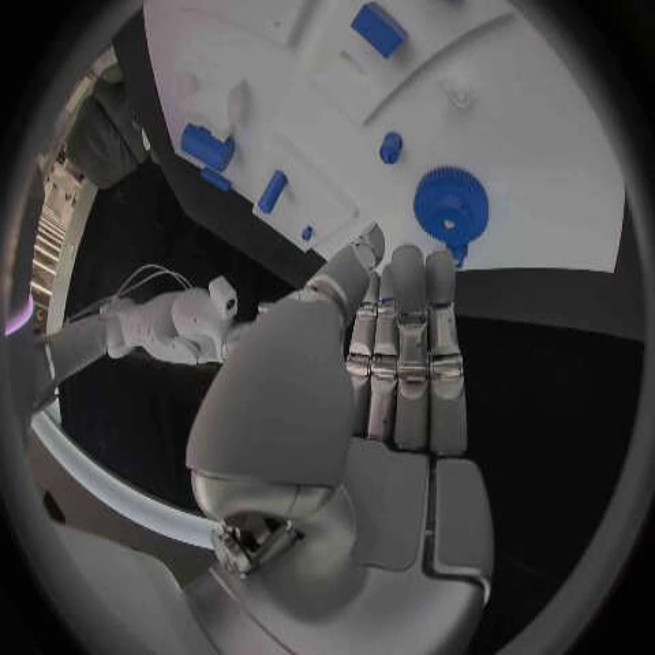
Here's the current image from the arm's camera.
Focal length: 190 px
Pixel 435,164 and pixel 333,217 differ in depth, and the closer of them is pixel 435,164.
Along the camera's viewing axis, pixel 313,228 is 0.228 m out.
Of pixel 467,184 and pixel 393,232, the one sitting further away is pixel 393,232.
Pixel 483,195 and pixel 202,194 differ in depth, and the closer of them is pixel 483,195.
